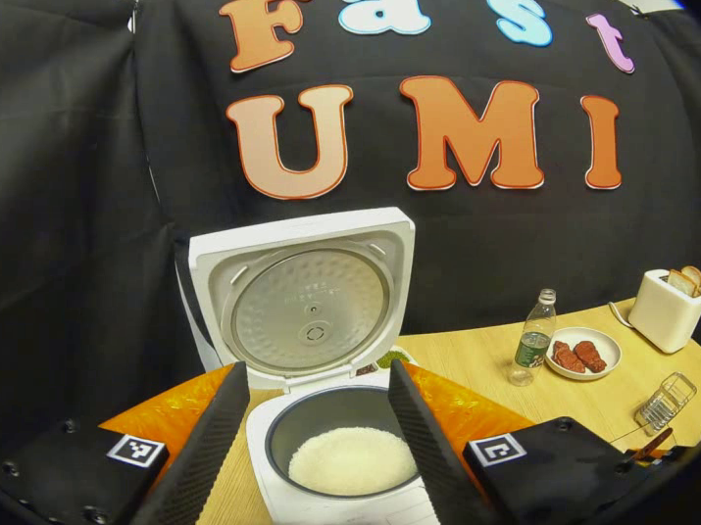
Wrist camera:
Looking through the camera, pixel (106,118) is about 22 inches away.
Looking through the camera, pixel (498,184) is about 26 inches away.
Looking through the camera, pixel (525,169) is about 26 inches away.
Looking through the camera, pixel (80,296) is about 20 inches away.
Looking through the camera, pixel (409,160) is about 26 inches away.
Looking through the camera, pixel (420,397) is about 5 inches away.
